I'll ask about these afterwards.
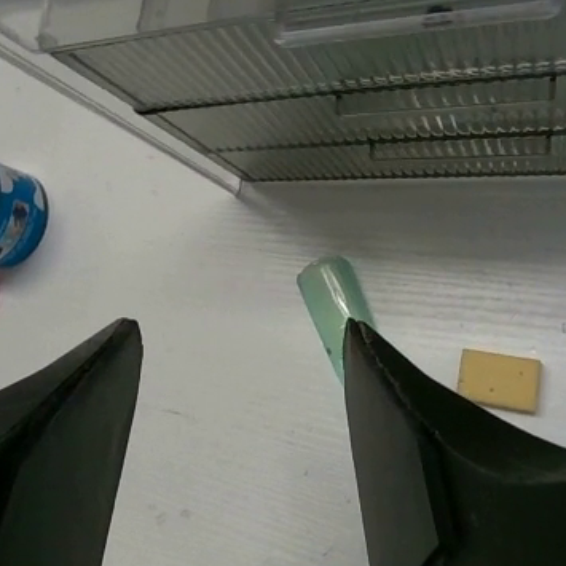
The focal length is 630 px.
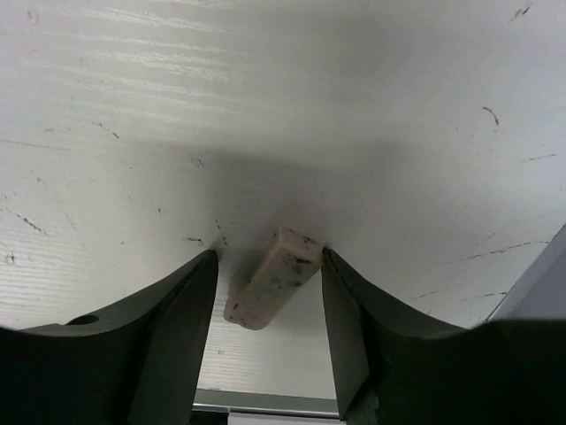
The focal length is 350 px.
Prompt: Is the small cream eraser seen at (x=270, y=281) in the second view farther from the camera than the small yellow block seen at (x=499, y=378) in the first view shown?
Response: no

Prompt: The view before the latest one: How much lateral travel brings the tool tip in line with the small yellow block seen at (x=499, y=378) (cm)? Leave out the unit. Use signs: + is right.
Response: 10.5

